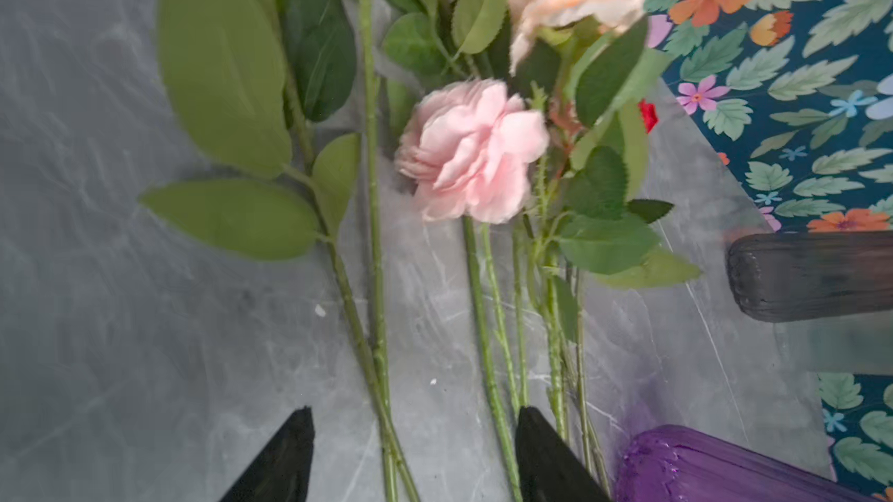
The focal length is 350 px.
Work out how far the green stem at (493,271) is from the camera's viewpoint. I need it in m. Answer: 0.217m
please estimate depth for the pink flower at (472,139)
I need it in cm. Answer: 15.4cm
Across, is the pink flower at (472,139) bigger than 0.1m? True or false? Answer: false
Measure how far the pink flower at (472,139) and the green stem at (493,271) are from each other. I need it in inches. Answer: 3.6in
